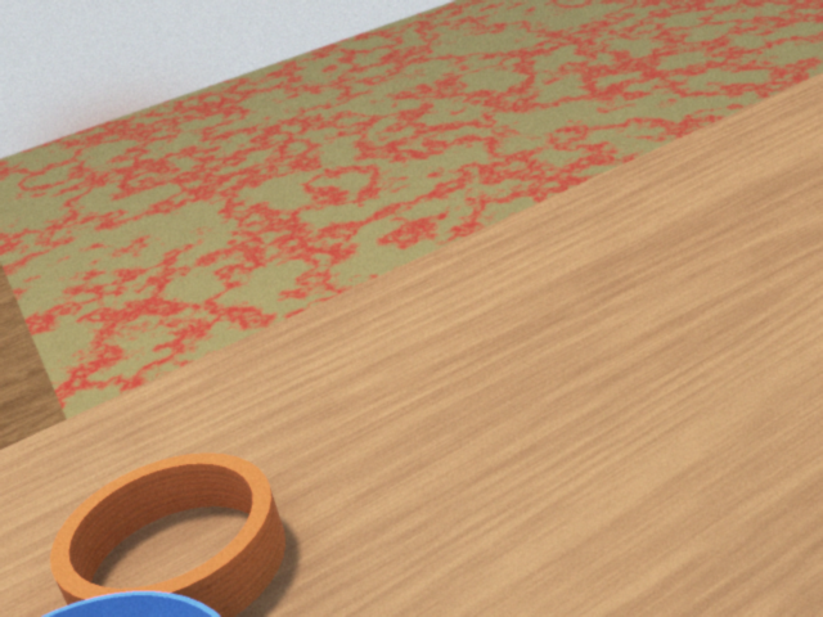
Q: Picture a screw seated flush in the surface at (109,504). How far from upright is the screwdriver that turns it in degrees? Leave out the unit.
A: 89
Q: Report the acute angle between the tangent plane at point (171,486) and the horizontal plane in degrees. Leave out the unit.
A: 90
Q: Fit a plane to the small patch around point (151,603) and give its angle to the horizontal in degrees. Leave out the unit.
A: 83
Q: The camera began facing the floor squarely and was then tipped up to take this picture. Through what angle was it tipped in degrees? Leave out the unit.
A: 63
